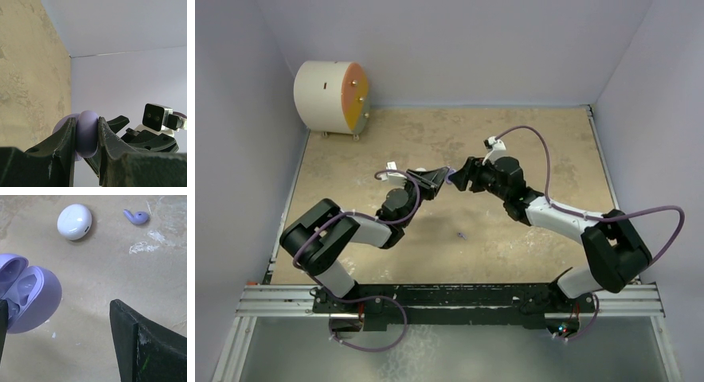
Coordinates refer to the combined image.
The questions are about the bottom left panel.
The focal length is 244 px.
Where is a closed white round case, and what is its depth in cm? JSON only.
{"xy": [75, 221], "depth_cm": 31.7}
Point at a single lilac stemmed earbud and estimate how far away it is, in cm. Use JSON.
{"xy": [137, 218], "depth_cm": 28.1}
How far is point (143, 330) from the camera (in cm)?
9.4
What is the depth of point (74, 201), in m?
0.354
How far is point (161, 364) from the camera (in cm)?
7.4
